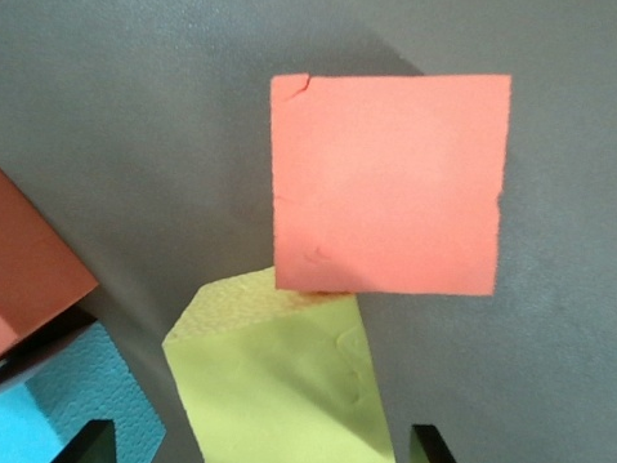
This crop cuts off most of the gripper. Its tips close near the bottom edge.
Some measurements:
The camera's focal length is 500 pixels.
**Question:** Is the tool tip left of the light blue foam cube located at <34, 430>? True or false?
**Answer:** False

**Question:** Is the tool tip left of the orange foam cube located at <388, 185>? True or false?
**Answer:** True

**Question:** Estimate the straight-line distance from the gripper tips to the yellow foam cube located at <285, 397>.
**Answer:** 26 mm

